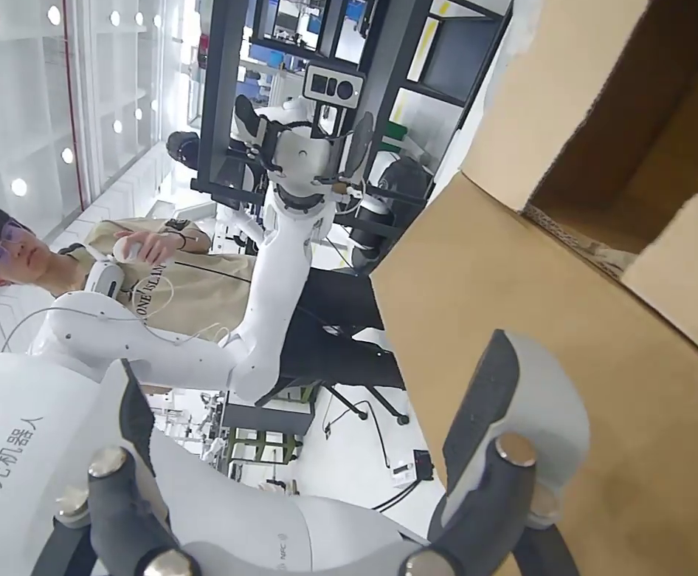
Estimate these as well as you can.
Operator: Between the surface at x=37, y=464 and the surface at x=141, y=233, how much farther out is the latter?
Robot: around 66.4 cm
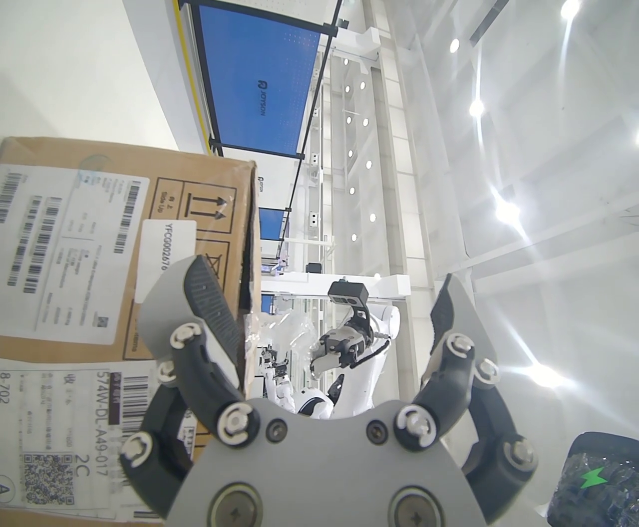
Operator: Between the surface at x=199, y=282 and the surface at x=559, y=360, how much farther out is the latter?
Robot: around 246.6 cm
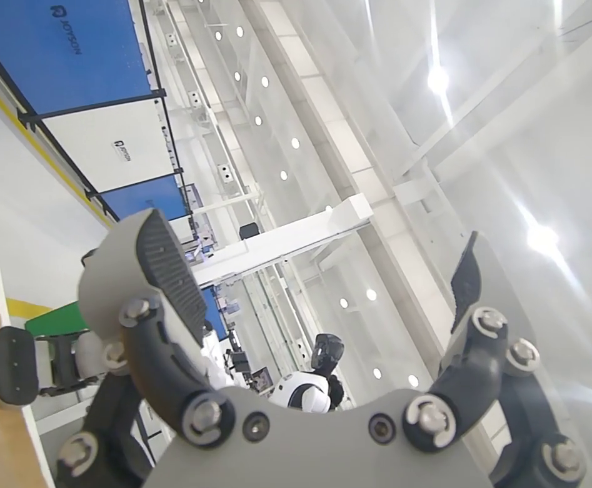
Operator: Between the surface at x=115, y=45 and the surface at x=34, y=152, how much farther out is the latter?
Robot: around 37.0 cm
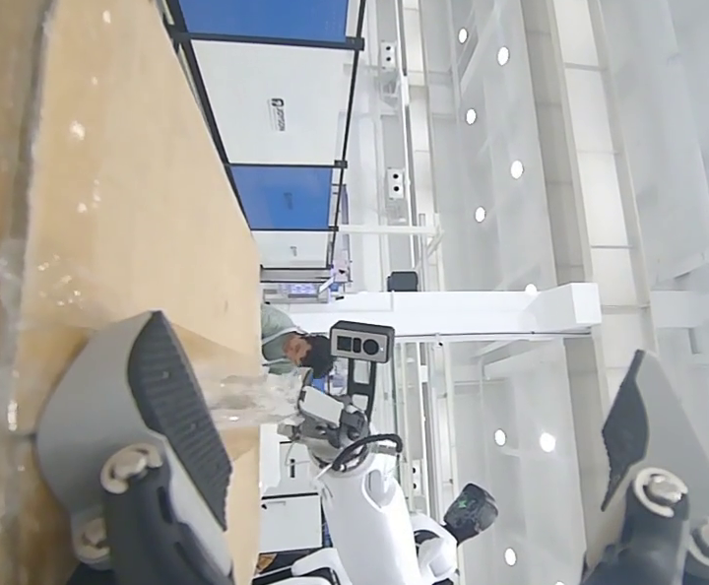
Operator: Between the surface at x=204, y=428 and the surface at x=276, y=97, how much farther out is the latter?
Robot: around 310.9 cm
